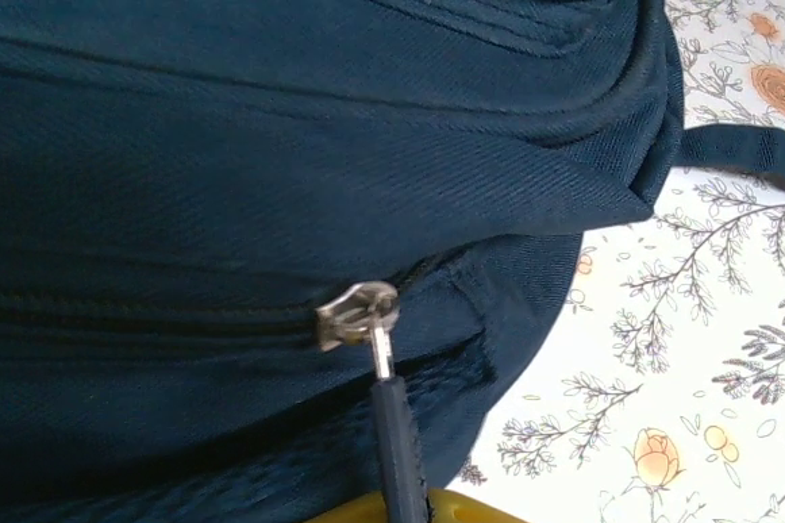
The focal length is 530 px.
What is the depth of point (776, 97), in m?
0.27
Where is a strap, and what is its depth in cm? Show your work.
Pixel: (749, 149)
Edges: (755, 173), (766, 127)
Apparent span = sqrt((766 - 755)^2 + (173 - 127)^2) = 47 px
True span ≈ 2.0 cm
Distance = focal length * true span / apparent span = 530 * 2.0 / 47 = 22.6 cm
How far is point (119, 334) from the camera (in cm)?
8.3
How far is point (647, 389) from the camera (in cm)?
17.3
